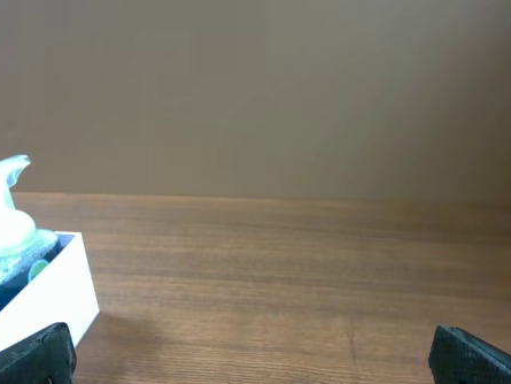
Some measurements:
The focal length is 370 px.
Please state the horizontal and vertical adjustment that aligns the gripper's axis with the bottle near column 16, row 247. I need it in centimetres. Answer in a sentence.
You'd move 18.6 cm left and 7.3 cm down.
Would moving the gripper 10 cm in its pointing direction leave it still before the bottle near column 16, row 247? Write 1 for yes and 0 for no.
1
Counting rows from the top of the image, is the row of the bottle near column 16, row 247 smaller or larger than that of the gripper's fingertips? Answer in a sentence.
The row number is smaller for the bottle near column 16, row 247.
